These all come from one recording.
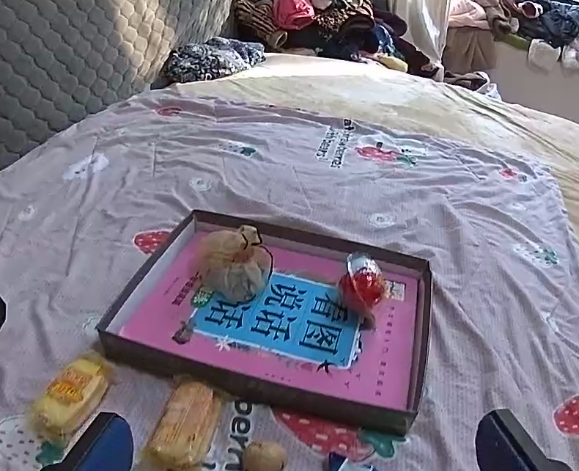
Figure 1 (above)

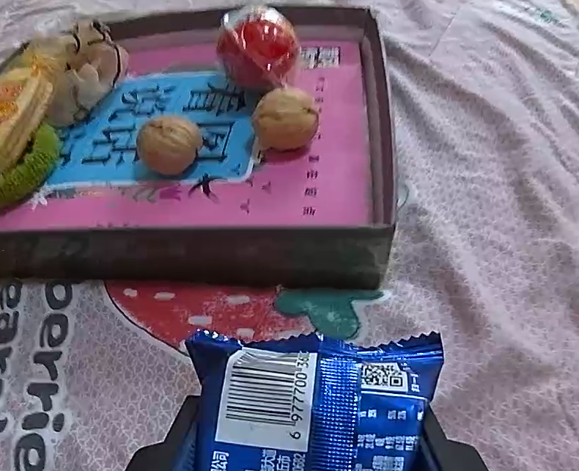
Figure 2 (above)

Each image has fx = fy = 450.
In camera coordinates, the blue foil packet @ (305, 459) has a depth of 0.09 metres.
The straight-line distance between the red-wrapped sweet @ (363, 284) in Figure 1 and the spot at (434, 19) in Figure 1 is 2.33 metres.
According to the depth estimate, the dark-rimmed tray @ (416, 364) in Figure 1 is 0.41 metres from the camera.
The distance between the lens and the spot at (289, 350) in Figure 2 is 0.11 metres.
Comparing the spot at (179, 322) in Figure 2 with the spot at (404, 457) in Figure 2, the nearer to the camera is the spot at (404, 457) in Figure 2.
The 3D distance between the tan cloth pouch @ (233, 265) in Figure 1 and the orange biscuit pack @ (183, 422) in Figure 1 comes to 0.20 metres.
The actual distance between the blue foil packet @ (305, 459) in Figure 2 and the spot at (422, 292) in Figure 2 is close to 0.10 metres.
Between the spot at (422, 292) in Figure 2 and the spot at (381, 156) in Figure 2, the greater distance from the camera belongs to the spot at (381, 156) in Figure 2.
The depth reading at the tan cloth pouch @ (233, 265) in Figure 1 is 0.49 metres.
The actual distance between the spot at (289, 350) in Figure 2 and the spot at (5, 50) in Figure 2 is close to 0.49 metres.
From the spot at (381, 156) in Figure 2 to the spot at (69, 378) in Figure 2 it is 0.17 metres.
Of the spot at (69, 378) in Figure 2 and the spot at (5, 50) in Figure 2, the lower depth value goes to the spot at (69, 378) in Figure 2.
